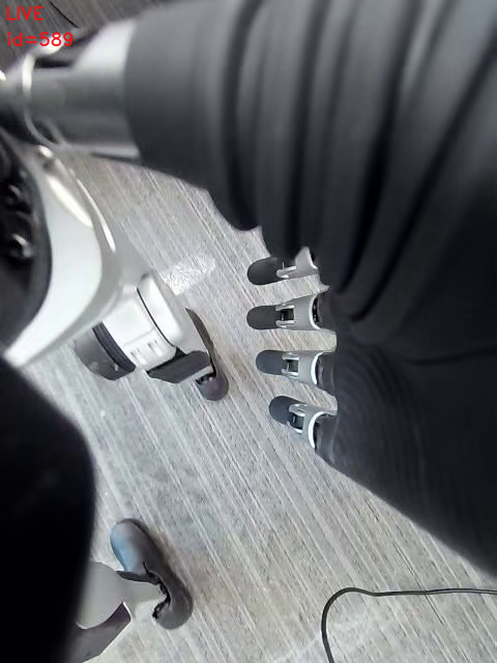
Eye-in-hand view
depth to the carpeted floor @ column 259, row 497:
52.7 centimetres
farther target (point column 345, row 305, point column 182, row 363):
Point column 182, row 363
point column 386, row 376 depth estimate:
7.6 centimetres
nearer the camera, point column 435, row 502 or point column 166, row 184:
Point column 435, row 502
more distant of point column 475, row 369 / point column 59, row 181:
Point column 59, row 181
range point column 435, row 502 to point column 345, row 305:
4.6 centimetres
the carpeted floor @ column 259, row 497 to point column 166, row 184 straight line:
60.7 centimetres
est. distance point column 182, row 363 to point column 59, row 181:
25.0 centimetres
